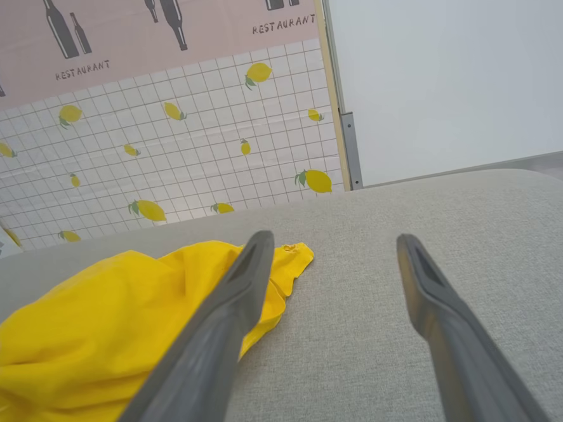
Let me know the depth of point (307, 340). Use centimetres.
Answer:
26 centimetres
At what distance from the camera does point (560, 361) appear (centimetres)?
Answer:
19 centimetres
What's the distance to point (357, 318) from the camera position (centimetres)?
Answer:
27 centimetres
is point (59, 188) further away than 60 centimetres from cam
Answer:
Yes
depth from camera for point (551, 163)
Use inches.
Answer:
45 inches
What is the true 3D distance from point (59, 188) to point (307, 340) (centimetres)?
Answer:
118 centimetres
